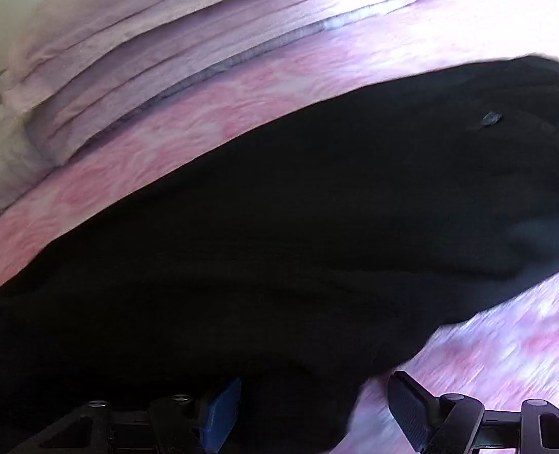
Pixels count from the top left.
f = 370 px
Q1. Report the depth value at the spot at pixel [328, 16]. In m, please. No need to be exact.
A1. 0.50

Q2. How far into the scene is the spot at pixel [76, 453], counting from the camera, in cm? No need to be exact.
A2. 6

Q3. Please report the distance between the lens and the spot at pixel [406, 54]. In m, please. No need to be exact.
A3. 0.38

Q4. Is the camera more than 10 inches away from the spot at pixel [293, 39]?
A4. Yes

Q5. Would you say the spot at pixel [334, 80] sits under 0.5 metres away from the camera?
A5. Yes

